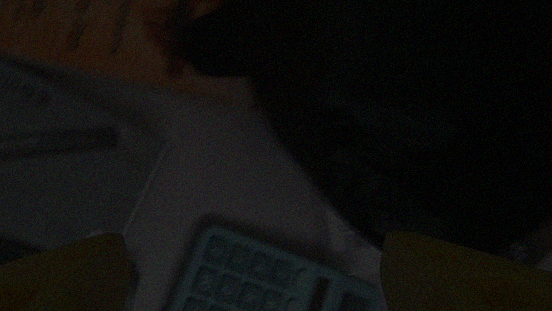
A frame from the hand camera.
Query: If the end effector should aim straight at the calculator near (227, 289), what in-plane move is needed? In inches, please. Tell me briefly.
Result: Roughly 0.7 in left and 6.7 in down.
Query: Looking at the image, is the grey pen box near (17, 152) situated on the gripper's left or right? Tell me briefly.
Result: For the grey pen box near (17, 152), it's left.
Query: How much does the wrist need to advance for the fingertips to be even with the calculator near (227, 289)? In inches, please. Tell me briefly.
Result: Around 5.2 in forward.
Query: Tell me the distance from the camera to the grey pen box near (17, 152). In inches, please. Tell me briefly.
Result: 8.9 in from the camera.
